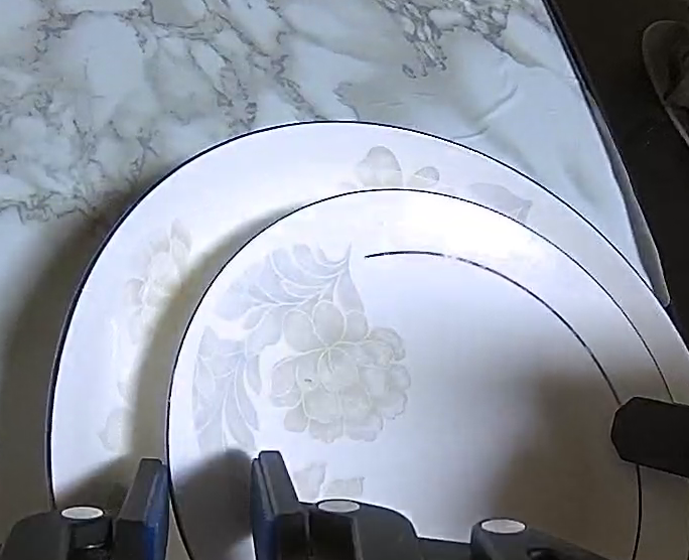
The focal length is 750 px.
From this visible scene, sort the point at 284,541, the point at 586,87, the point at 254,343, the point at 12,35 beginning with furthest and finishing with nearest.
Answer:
1. the point at 586,87
2. the point at 12,35
3. the point at 254,343
4. the point at 284,541

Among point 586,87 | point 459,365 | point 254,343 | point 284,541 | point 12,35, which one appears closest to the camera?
point 284,541

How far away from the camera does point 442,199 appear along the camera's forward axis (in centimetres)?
22.4

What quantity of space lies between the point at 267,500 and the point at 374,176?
0.382 ft

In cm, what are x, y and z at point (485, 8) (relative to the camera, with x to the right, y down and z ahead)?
(7.7, -14.0, 37.5)

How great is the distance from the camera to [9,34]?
0.24 metres

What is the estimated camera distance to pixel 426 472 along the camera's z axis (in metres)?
0.19

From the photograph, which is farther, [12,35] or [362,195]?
[12,35]

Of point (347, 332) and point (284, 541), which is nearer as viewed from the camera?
point (284, 541)

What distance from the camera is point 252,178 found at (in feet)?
0.65

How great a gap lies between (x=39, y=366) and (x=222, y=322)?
52 millimetres

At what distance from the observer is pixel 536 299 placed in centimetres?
22.4

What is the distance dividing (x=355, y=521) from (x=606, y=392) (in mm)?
136

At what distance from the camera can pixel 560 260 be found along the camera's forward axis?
0.754 ft

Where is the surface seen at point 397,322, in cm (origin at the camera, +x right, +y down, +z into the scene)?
(1.4, 1.1, 20.6)

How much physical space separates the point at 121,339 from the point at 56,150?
0.302 ft

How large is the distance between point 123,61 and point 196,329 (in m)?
0.13

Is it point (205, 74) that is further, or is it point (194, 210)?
point (205, 74)

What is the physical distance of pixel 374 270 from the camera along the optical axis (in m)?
0.21

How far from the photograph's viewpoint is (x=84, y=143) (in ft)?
0.75

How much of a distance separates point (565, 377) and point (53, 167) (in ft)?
0.55

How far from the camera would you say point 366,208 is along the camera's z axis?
0.21 m

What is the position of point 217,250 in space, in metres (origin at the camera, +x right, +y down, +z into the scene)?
(-0.031, -0.007, 0.184)
